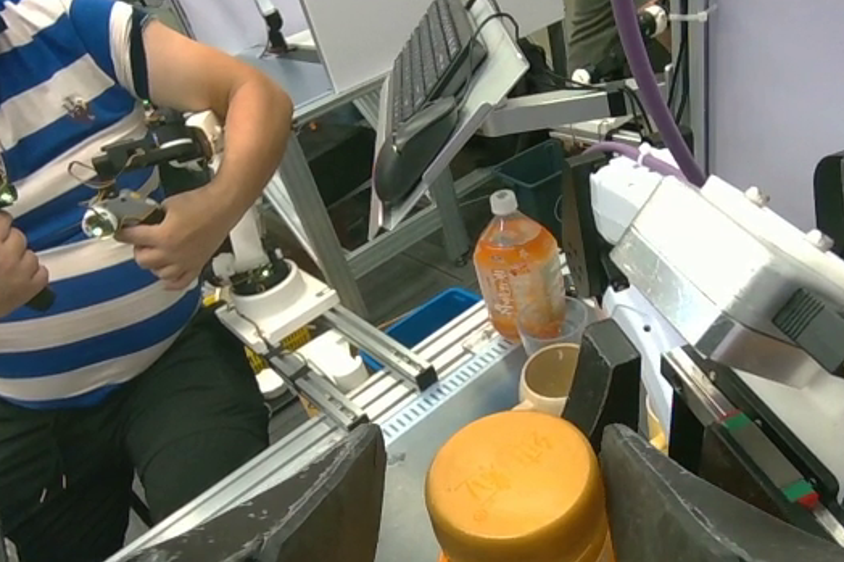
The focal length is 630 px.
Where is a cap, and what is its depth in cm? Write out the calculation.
Location: (514, 483)
Opposite edges: (435, 530), (602, 488)
Apparent size = √((602 − 435)² + (530 − 488)²) = 172 px
Actual size ≈ 3.6 cm
Depth = focal length × actual size / apparent size = 630 × 3.6 / 172 = 13.2 cm
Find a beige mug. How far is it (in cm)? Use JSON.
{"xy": [546, 376], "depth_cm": 68.6}
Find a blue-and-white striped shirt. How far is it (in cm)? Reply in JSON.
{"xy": [57, 49], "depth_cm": 76.7}
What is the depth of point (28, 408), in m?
0.88
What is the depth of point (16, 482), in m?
0.88
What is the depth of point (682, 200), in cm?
13.1
